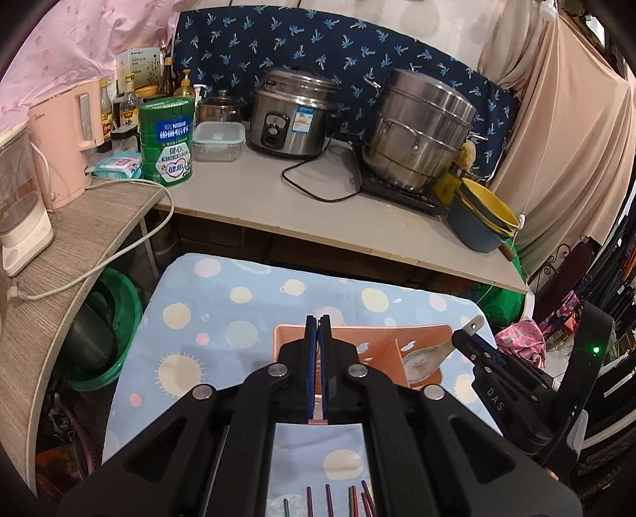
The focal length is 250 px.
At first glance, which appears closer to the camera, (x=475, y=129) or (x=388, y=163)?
(x=388, y=163)

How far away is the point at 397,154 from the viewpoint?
56.7 centimetres

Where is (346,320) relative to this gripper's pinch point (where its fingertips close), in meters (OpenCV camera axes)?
(0.045, 0.066, 0.254)

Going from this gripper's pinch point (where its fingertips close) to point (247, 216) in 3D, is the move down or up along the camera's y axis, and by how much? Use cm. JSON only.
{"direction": "up", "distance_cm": 11.4}

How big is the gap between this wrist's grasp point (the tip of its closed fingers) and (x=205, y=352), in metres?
0.239

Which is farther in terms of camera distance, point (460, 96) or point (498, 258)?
point (498, 258)

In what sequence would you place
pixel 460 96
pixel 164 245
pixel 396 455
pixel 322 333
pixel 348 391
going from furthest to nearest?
1. pixel 164 245
2. pixel 460 96
3. pixel 322 333
4. pixel 348 391
5. pixel 396 455

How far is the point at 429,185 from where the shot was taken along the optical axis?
2.104 ft

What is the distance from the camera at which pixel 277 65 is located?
0.680 metres

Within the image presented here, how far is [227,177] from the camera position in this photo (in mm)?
532

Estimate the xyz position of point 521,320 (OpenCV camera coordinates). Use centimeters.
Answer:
(87.3, 26.7, 75.1)

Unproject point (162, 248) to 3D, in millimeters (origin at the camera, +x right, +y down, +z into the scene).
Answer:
(-444, -28, 597)

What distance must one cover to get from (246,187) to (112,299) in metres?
0.429

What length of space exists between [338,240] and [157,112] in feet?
1.466

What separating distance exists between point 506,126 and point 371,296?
3.153ft

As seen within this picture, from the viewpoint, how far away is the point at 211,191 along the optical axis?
1.574 feet

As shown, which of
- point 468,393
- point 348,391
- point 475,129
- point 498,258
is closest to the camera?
point 348,391

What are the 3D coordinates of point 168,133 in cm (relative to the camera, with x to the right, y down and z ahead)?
(-29.3, -24.5, 36.7)

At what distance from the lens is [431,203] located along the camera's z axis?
0.646 metres

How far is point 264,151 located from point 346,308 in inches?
20.18

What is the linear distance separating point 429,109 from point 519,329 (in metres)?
0.924

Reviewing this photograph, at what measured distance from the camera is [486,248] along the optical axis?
610 mm

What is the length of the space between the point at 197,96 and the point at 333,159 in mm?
575

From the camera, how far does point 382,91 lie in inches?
20.54

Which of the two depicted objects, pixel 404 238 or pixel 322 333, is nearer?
pixel 322 333

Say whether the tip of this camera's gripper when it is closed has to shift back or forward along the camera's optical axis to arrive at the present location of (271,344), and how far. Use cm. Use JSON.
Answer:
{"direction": "forward", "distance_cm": 19.5}

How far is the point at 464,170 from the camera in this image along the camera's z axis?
69.9cm
